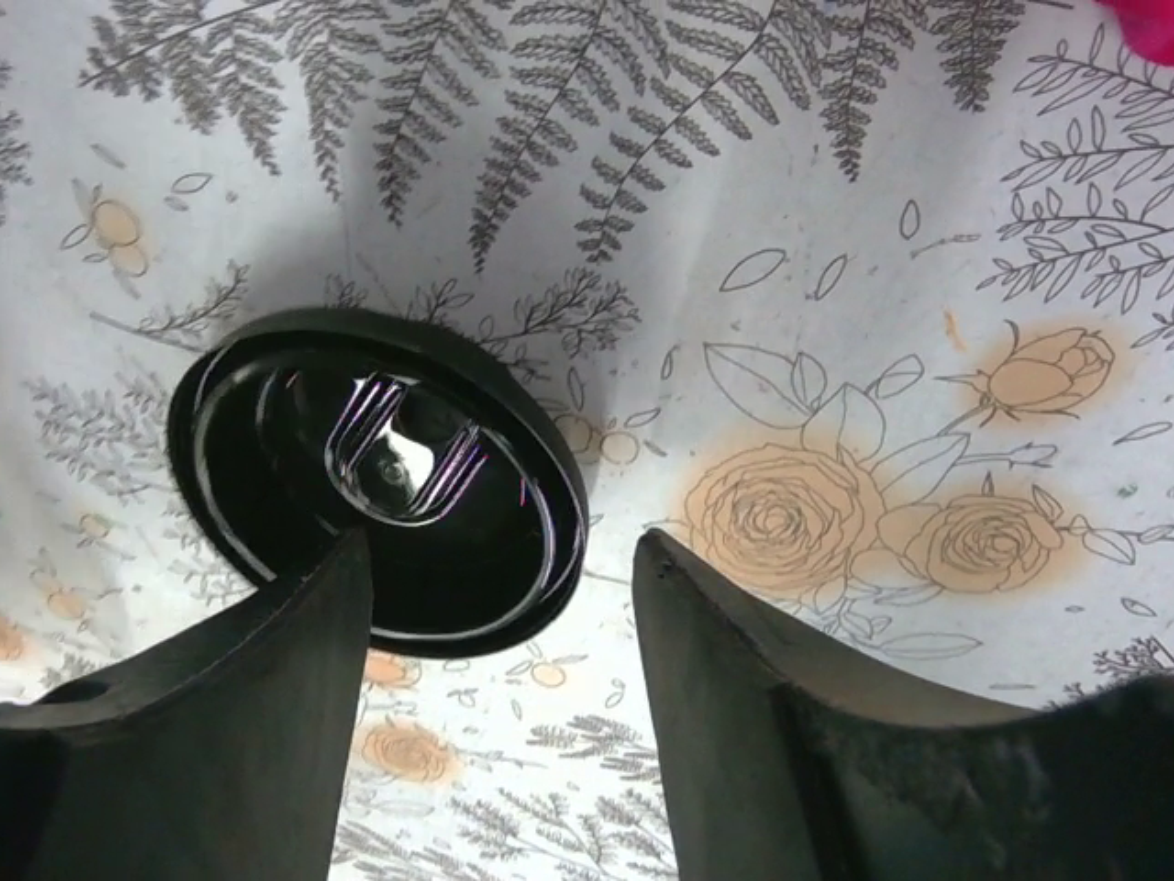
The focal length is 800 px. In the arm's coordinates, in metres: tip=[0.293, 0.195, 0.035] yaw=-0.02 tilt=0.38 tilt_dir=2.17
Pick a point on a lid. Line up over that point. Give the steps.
Lid: pixel (353, 423)
Going straight down, the gripper lands at: (522, 488)
Error right in the image ≈ -0.036 m
Error up in the image ≈ 0.011 m
Image right, in the arm's axes = (cos(yaw), sin(yaw)) = (cos(-0.02), sin(-0.02)) = (1.000, -0.020)
Image up, in the arm's axes = (-sin(yaw), cos(yaw)) = (0.020, 1.000)
Move = error right · image right + error up · image up = -0.036 · (1.000, -0.020) + 0.011 · (0.020, 1.000) = (-0.036, 0.012) m
Goal = tip + move = (0.293, 0.195) + (-0.036, 0.012) = (0.257, 0.207) m
Distance to move = √((-0.036)² + 0.012²) = 0.038 m
Lined up before the move (within 0.02 m)? 0.038 ≥ 0.02, so no
